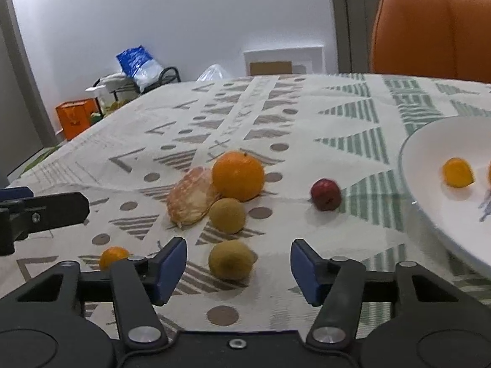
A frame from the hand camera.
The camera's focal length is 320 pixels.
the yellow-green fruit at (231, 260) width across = 27 millimetres
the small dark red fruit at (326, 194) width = 23 millimetres
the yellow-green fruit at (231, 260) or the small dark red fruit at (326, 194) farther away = The small dark red fruit
